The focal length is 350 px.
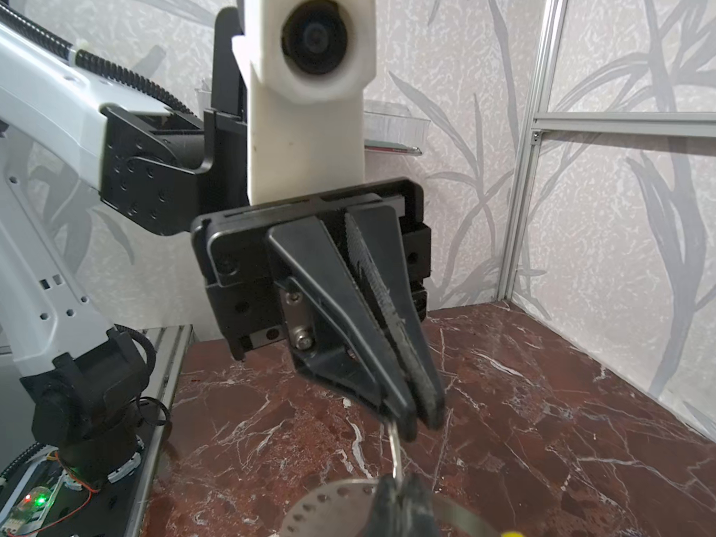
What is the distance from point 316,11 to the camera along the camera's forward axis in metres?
0.11

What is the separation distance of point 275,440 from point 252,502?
0.271ft

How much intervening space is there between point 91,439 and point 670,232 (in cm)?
80.4

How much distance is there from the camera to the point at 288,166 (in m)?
0.15

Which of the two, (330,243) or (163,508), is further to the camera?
(163,508)

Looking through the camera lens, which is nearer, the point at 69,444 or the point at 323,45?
the point at 323,45

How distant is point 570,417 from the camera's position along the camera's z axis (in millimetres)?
482

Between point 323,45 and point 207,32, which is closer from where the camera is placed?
point 323,45

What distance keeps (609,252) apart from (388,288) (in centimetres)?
68.2

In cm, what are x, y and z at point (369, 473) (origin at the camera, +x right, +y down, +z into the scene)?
(1.5, 22.8, 41.2)

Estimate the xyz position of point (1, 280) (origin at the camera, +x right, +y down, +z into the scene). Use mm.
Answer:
(-293, 10, 329)

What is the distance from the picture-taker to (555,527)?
1.117 ft

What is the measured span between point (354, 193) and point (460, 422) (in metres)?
0.42

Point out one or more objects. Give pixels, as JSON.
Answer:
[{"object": "keyring", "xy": [322, 513]}]

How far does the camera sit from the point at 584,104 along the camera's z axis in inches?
25.78

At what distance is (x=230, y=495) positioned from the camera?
1.291ft

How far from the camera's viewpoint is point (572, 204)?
69.1 cm

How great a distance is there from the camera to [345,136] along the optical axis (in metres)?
0.16
